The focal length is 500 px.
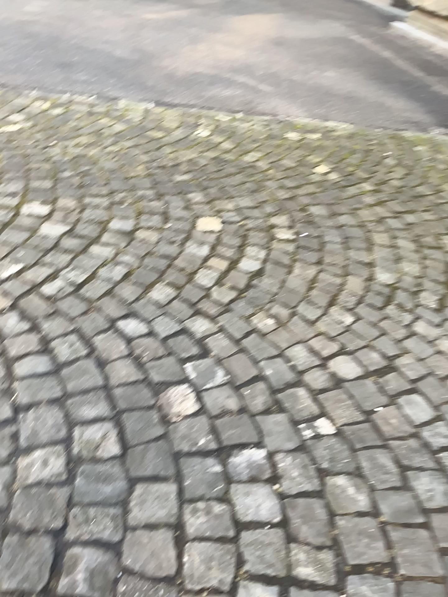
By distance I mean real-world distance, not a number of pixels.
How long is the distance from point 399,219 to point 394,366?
3.36 feet

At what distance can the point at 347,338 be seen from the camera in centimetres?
158

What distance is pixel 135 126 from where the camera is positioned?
281cm

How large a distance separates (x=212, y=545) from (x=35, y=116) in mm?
2451

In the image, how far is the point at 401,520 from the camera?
1082 mm

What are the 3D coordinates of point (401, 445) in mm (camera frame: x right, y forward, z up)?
(455, 1266, -392)

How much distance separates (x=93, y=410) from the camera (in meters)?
1.18

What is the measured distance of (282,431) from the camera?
4.03ft

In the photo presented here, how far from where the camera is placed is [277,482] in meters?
1.09

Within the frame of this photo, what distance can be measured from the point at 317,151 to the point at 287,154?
0.77 ft

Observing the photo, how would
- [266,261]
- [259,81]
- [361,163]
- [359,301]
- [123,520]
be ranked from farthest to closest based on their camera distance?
[259,81] > [361,163] > [266,261] > [359,301] > [123,520]

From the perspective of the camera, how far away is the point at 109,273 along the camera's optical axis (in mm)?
1647

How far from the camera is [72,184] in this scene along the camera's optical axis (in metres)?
2.11

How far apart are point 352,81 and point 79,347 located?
4009 mm

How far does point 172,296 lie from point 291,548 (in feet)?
2.80

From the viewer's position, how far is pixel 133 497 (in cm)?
101

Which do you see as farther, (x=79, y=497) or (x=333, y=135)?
(x=333, y=135)

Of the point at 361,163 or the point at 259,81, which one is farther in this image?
the point at 259,81

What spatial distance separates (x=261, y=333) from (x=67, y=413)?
63 cm

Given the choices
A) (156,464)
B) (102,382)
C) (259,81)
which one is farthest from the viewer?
(259,81)

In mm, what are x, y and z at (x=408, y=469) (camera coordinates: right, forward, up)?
(453, 1213, -433)

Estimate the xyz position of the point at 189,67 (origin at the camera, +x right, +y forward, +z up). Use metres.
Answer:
(-0.28, 4.00, 1.81)

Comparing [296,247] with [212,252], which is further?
[296,247]
